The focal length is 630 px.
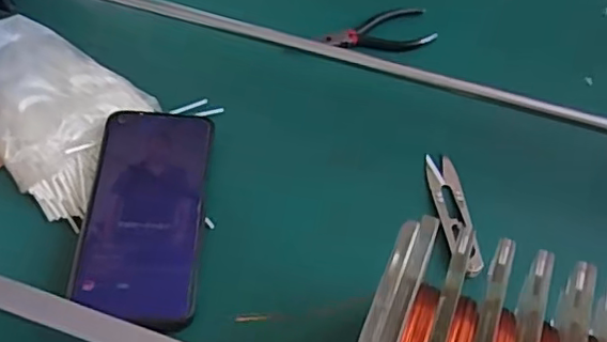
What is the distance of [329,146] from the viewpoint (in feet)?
1.712

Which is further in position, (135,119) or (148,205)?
(135,119)

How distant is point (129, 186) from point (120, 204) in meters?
0.015

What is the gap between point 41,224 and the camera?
1.508 ft

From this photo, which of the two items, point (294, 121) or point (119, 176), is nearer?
point (119, 176)

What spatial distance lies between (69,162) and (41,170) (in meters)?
0.020

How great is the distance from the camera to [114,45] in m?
0.566

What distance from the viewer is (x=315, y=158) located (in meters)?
0.509

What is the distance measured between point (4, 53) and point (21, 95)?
3.6 cm

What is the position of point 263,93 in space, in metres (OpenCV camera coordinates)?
(-0.033, -0.065, 0.533)

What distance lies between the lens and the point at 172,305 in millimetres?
403

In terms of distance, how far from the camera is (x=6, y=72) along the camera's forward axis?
0.493 meters

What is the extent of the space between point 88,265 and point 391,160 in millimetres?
242

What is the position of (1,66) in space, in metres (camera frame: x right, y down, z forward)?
(-0.223, -0.078, 0.493)

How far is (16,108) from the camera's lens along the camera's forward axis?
47.9 centimetres

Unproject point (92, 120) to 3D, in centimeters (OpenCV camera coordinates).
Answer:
(-15.7, -3.8, 48.9)

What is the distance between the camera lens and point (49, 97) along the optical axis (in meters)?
0.498

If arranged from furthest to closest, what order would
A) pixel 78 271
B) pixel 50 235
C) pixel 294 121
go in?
pixel 294 121 > pixel 50 235 > pixel 78 271

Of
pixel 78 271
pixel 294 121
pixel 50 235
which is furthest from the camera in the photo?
pixel 294 121

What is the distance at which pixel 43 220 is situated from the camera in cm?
46.1

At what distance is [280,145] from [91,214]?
5.96 inches

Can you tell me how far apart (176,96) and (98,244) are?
0.149m
